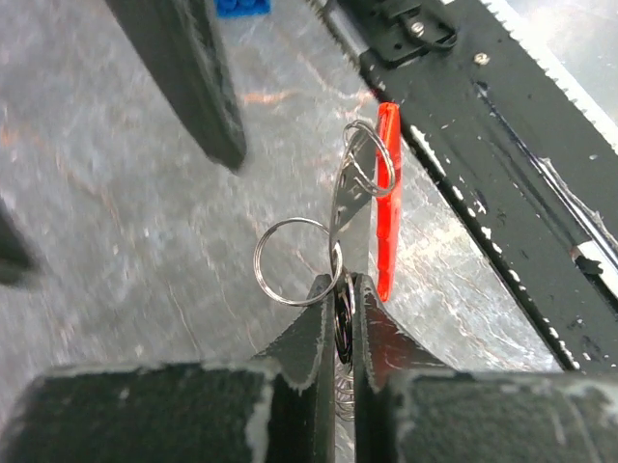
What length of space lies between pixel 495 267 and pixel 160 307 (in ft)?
0.726

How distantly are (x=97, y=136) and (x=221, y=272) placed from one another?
6.07 inches

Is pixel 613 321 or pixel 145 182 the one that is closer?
pixel 613 321

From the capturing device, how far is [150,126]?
33.5 centimetres

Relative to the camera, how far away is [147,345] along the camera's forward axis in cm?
27.8

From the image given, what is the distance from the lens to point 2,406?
0.916 ft

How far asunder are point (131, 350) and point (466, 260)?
224mm

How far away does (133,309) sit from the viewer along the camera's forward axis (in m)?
0.287

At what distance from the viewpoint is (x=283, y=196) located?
29.8cm

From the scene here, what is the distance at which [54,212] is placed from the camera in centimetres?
32.1

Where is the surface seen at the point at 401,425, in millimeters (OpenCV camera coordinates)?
(7, 15, 31)

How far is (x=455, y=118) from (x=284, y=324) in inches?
7.49

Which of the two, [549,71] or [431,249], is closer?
[431,249]

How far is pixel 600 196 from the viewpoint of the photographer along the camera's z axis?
260 millimetres

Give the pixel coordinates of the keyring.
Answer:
[349,198]

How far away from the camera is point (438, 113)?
300mm

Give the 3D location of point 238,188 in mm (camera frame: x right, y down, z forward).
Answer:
(-50, -31, 306)
